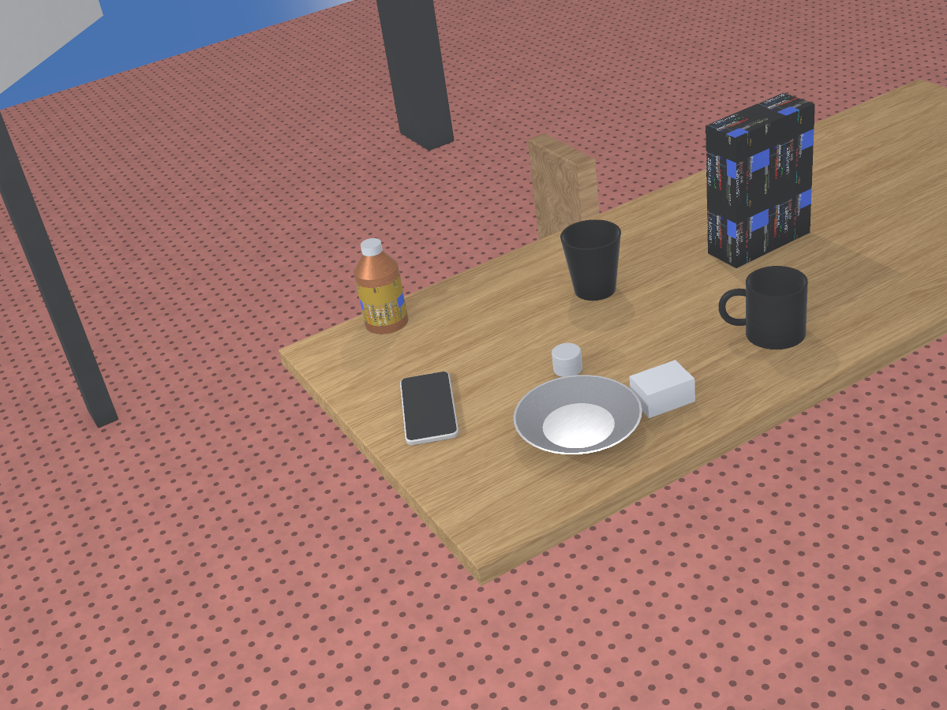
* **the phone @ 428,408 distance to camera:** 156 centimeters
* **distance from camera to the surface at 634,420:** 146 centimeters
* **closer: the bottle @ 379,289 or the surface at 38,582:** the bottle @ 379,289
